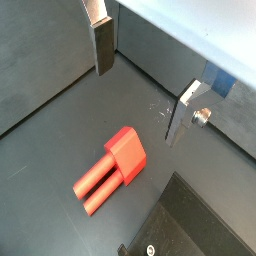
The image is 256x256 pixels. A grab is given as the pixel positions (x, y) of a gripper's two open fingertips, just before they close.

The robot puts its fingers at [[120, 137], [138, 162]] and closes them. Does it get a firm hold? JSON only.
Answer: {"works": false, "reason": "slips"}

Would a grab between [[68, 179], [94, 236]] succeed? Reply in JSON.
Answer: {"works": false, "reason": "off_balance"}

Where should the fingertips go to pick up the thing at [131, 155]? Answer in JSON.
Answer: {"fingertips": [[102, 139], [131, 189]]}

